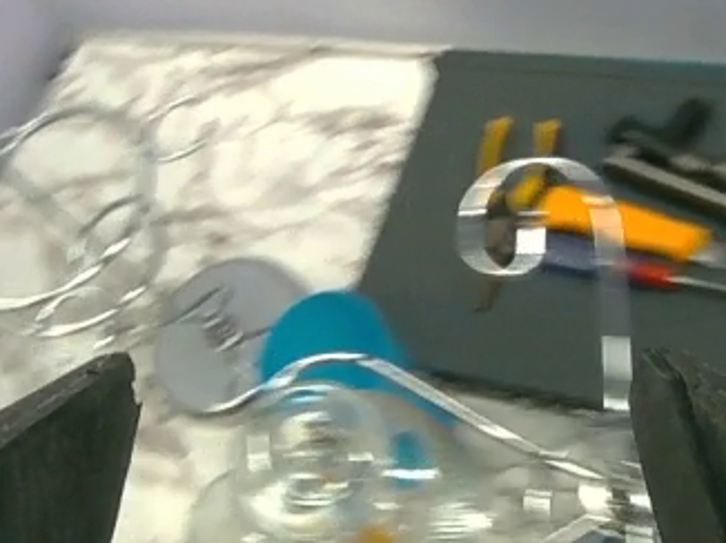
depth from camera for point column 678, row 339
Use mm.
About 571 millimeters from the camera.
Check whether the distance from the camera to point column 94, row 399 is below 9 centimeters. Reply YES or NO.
NO
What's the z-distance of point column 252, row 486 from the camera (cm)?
29.2 centimeters from the camera.
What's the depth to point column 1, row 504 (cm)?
Around 10.4 centimeters.
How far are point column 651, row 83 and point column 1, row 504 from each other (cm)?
65.3 centimeters or so.
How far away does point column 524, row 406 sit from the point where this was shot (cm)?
About 63.3 centimeters.
